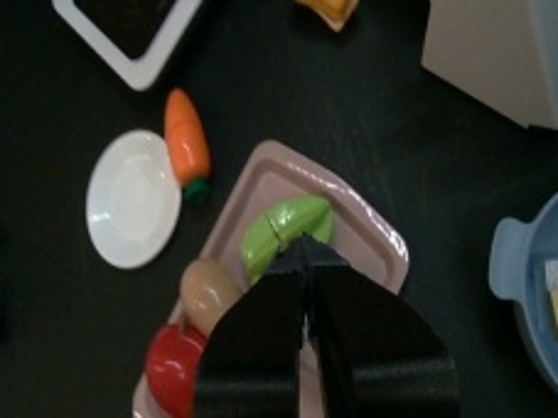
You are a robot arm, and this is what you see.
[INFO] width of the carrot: 3.0 cm
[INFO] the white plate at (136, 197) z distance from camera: 37.3 cm
